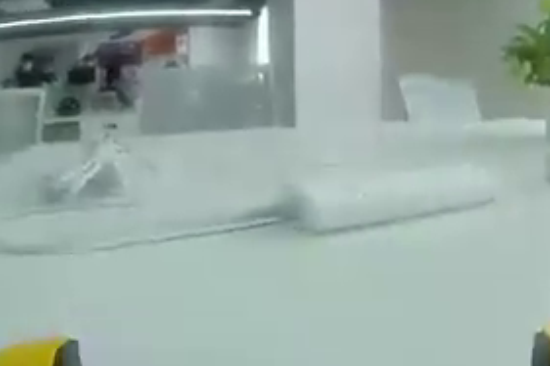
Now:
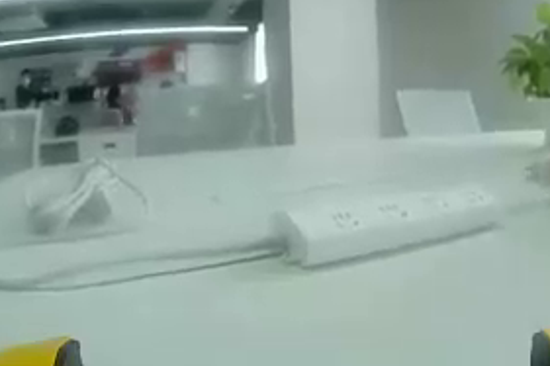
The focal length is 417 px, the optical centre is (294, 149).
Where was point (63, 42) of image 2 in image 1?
[66, 23]
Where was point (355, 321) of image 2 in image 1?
[363, 283]
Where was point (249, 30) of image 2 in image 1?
[252, 14]
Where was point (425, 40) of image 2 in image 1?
[428, 27]
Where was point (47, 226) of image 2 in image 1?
[59, 195]
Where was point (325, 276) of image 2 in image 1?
[333, 243]
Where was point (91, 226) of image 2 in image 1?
[101, 195]
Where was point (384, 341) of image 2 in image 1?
[392, 300]
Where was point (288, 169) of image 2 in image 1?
[293, 147]
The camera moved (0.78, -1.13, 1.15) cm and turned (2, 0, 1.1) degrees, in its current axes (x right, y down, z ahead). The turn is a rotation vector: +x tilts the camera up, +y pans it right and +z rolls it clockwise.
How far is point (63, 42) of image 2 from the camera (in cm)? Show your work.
Same point in image 1: (66, 23)
Lens distortion: too large to triangulate
Depth ≈ 380.2 cm
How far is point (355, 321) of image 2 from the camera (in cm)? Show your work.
Same point in image 1: (363, 283)
Lens distortion: too large to triangulate
Depth ≈ 21.7 cm
